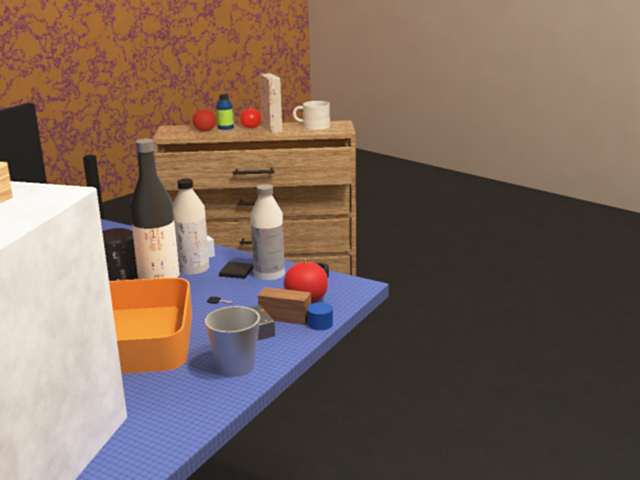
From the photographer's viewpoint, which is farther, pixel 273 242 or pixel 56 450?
pixel 273 242

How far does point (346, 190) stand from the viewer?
103.93 inches

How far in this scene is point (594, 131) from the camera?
3.828m

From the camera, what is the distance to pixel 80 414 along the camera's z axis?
104.0 cm

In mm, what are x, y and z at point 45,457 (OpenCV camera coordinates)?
(-330, 262, 970)

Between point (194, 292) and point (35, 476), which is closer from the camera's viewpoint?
point (35, 476)

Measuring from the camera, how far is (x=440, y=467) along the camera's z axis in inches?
83.47

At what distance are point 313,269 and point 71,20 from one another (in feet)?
9.042

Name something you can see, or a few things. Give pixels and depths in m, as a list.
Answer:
- cylinder (320, 316): 1.379 m

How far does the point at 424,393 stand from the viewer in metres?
2.441

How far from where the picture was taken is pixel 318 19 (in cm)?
480.2

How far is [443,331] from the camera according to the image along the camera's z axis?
2.789 m

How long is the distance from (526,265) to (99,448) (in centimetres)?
246.7

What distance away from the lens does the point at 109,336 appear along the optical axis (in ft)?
3.595

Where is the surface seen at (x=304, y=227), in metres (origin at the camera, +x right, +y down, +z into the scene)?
(-0.052, -0.042, 2.684)

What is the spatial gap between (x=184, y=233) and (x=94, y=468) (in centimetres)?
60.7

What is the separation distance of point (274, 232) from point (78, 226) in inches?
23.13

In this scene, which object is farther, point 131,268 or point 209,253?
point 209,253
